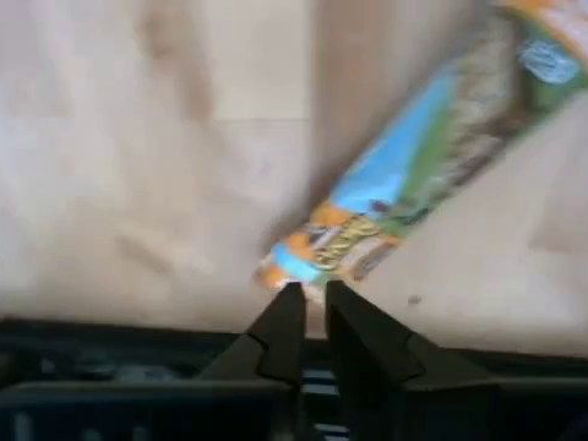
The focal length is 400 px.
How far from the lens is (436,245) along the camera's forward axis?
182 millimetres

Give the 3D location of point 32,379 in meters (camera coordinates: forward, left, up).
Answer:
(0.204, 0.141, -0.086)

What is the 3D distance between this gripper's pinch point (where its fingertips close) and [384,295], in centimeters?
10.3

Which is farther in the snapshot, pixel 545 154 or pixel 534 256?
pixel 534 256

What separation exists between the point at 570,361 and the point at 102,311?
0.259 meters

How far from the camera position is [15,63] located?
15.1cm

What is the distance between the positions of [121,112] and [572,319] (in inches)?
9.02

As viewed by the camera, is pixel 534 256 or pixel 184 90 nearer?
pixel 184 90

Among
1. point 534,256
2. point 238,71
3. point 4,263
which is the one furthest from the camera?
point 4,263

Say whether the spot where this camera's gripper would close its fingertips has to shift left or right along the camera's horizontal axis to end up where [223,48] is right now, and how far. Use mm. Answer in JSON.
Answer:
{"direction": "left", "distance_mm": 30}

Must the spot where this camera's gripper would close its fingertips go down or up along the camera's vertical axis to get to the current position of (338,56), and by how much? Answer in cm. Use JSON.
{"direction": "up", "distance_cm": 7.7}

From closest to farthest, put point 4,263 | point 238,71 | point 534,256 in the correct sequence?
1. point 238,71
2. point 534,256
3. point 4,263

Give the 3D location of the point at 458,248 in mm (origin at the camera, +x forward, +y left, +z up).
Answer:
(181, -74, -12)

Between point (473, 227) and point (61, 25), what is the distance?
18.1 cm

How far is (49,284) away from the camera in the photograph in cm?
22.1

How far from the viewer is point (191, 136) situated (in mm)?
163

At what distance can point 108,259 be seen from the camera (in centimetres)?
20.8

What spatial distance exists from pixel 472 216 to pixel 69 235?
19.6cm

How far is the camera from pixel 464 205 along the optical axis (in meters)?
0.168

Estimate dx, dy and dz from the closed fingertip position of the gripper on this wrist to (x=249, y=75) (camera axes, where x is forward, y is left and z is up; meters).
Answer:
(0.035, 0.021, 0.073)

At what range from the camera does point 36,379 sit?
0.207 meters

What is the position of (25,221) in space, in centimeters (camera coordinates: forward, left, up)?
(20.0, 14.1, 0.0)

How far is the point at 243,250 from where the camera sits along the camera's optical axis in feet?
0.644

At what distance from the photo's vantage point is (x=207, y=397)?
0.114 ft

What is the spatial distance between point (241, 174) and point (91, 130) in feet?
0.223

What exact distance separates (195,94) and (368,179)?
0.243 feet

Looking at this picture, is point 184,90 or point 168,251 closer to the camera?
point 184,90
